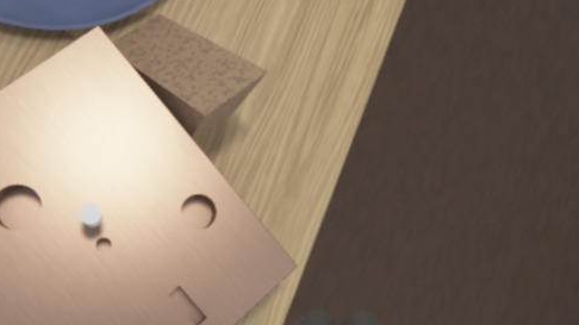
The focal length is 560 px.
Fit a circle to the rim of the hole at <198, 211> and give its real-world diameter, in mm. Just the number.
25
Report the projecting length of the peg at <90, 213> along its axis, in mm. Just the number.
34
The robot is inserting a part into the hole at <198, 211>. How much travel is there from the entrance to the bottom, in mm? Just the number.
22
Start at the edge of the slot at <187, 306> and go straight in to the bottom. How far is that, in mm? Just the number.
10
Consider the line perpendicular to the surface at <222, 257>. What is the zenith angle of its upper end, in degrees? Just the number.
0
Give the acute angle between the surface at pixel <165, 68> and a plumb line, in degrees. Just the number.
42
